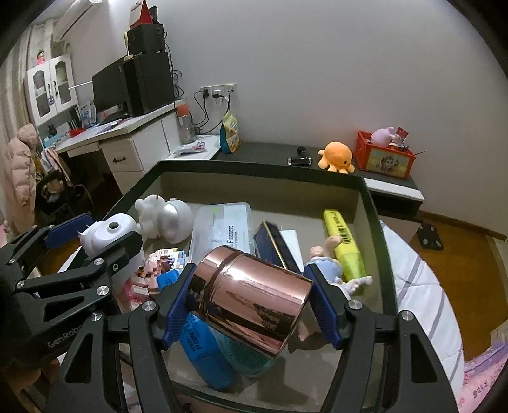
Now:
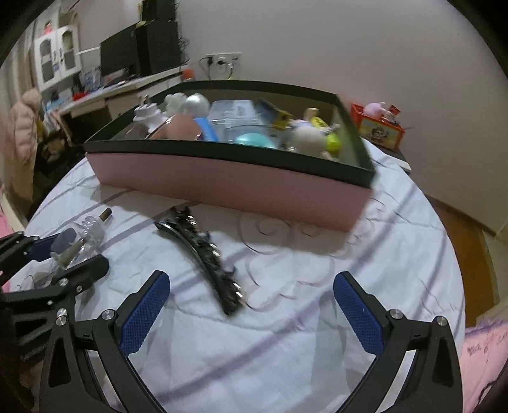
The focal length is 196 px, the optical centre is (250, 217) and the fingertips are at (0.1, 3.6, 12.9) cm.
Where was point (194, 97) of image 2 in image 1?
[172, 206]
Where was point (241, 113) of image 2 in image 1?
[232, 241]
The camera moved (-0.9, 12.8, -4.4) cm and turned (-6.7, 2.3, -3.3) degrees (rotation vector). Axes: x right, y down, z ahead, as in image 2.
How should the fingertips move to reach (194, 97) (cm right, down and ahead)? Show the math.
Same point in image 1: (172, 206)
Lens distortion: too large to triangulate
Depth ≈ 22.6 cm
Right of the camera ≈ -7.7 cm
Down from the camera ≈ -16.6 cm
From the fingertips = (right, down, depth) - fingertips = (-7.7, -16.6, 22.6) - (0.1, 3.6, 12.9) = (-7.8, -20.2, 9.7) cm
Between the fingers? no
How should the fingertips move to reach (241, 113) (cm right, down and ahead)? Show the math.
Same point in image 1: (232, 241)
Lens distortion: too large to triangulate
Depth ≈ 20.7 cm
Right of the camera ≈ -1.1 cm
Down from the camera ≈ -12.2 cm
From the fingertips = (right, down, depth) - fingertips = (-1.1, -12.2, 20.7) - (0.1, 3.6, 12.9) = (-1.2, -15.8, 7.8) cm
Between the fingers? no
